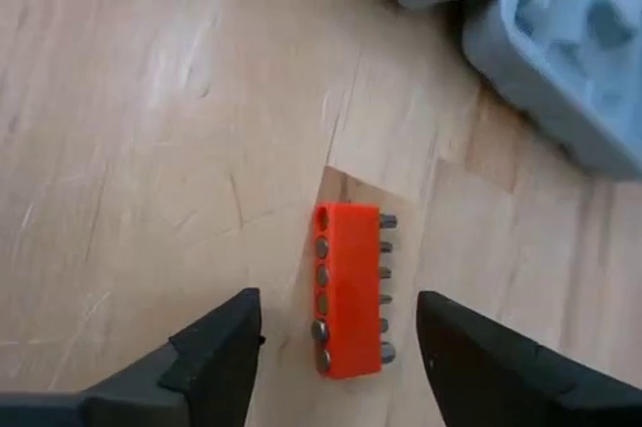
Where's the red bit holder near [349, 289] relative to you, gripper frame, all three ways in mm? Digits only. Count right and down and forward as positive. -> 4, -3, 5
